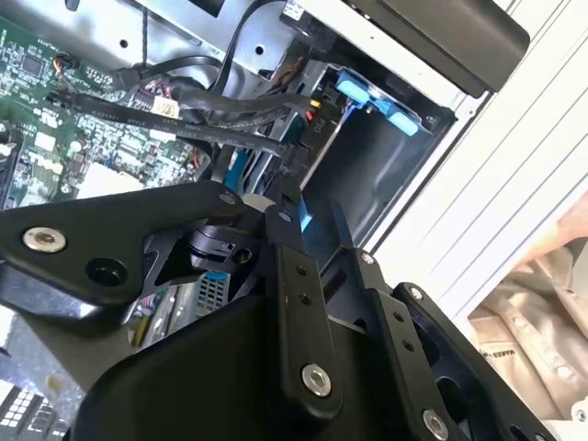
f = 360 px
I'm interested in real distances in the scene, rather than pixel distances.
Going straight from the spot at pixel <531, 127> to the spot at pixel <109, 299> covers 42.1 cm.
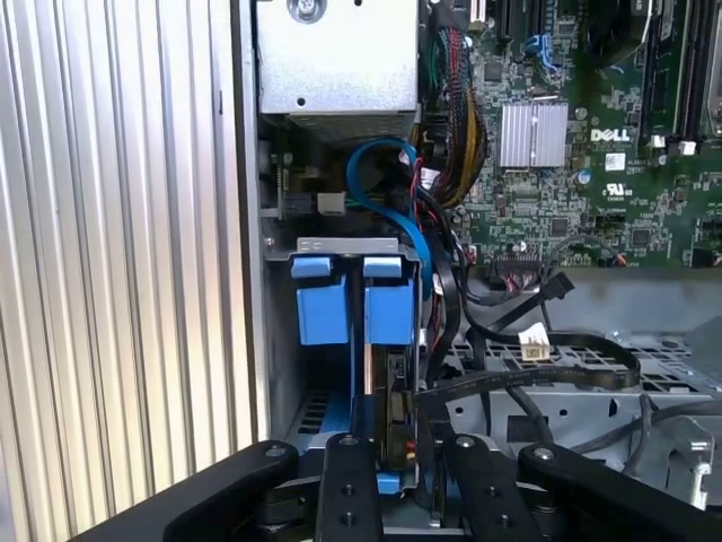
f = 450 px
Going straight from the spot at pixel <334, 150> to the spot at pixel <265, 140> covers 7.6 cm.
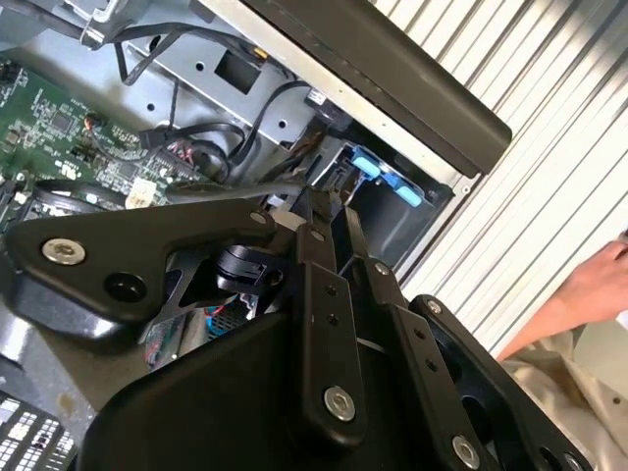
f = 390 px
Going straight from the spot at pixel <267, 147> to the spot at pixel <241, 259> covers 26.0 cm.
